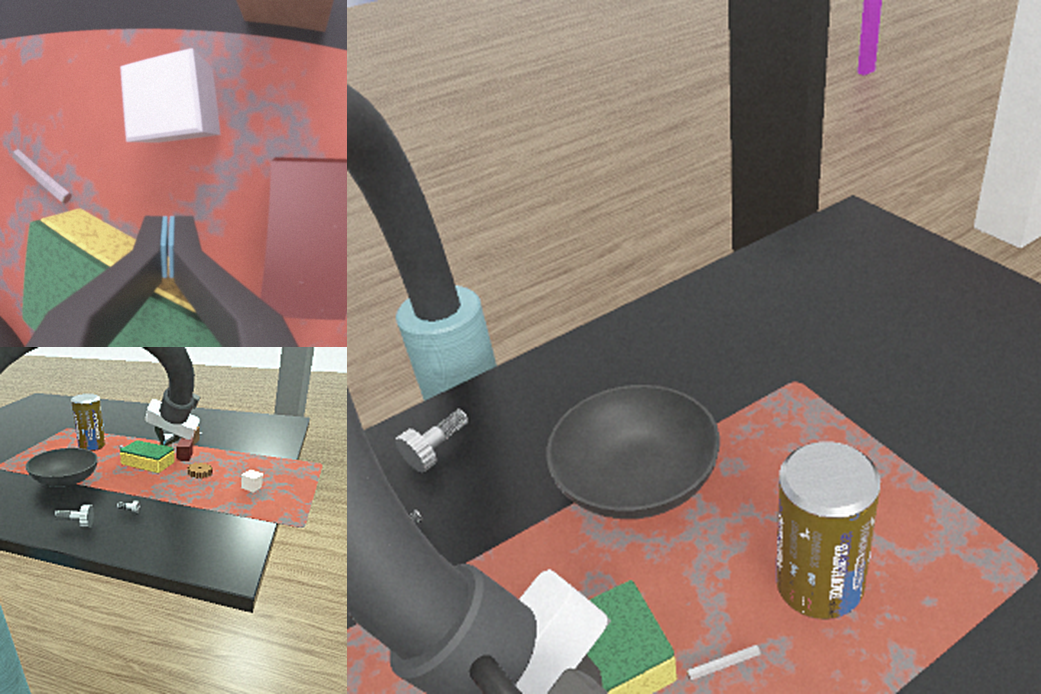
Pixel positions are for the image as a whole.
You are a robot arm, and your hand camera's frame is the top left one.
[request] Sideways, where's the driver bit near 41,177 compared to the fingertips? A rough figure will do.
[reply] 3 inches to the left
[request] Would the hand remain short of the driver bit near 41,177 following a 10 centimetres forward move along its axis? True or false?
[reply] false
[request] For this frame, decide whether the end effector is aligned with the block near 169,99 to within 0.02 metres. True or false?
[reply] false
